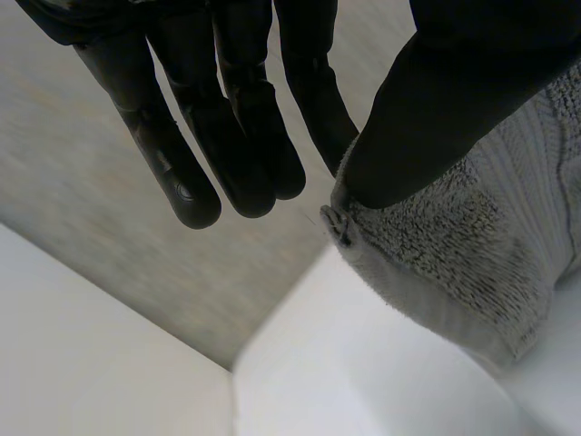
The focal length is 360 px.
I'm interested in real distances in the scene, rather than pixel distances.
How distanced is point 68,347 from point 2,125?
1.303ft

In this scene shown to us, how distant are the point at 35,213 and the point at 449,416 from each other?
2.317 ft

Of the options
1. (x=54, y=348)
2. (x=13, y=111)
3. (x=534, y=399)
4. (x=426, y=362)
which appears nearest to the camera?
(x=534, y=399)

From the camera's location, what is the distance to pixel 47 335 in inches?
19.31

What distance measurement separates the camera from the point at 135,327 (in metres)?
0.649

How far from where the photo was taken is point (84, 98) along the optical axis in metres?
0.622

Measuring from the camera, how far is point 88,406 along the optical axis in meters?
0.443

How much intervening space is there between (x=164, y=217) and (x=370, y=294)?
41.1 cm

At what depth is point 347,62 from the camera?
714 mm

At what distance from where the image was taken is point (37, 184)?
0.628 metres

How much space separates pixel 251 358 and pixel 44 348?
1.181ft

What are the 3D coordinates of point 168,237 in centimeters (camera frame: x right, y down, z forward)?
(-24.0, 3.2, 69.3)

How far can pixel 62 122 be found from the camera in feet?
2.034

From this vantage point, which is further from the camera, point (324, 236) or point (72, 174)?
point (324, 236)

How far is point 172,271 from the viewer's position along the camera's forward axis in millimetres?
706

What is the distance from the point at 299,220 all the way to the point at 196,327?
0.307m

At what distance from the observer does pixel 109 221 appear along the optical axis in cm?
66.5

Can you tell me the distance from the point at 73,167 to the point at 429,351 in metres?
0.642

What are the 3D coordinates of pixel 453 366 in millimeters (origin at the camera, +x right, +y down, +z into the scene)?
(158, 142, 345)

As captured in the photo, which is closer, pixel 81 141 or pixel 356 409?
pixel 356 409

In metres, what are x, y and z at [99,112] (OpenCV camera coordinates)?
(-0.342, -0.194, 0.630)

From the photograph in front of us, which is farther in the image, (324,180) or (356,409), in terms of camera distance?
(324,180)

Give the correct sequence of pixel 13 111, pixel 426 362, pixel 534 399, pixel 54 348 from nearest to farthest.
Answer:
pixel 534 399 → pixel 426 362 → pixel 54 348 → pixel 13 111
